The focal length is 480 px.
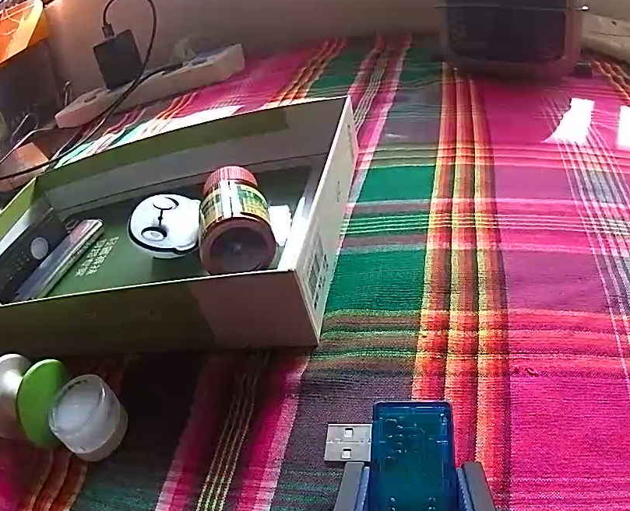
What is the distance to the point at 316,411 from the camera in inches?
5.75

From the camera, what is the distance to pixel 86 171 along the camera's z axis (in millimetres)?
312

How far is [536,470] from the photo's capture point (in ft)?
0.365

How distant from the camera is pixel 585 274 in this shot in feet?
0.545

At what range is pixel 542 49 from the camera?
0.327 metres

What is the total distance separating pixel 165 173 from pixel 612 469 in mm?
290

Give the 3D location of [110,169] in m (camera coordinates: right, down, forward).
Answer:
(-0.142, -0.064, 0.307)

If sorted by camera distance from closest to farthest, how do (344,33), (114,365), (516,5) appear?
(114,365)
(516,5)
(344,33)

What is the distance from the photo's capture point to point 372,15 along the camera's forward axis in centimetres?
54.1

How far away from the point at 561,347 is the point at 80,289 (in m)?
0.231

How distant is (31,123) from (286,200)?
0.645 meters

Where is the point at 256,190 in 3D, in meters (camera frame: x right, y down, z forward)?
(-0.027, -0.029, 0.214)

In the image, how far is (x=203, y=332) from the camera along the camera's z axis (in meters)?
0.171

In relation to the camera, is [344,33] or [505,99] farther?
[344,33]

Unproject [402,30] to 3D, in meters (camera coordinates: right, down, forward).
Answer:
(0.093, -0.283, 0.541)

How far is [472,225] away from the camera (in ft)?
0.668

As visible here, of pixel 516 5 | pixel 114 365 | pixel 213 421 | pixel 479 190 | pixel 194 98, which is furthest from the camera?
pixel 194 98

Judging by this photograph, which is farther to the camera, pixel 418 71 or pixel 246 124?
pixel 418 71

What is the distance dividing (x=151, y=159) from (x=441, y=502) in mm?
272

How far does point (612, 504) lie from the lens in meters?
0.097

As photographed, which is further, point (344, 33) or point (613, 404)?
point (344, 33)

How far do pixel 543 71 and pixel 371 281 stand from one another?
10.77 inches

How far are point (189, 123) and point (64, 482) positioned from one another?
1.072 feet
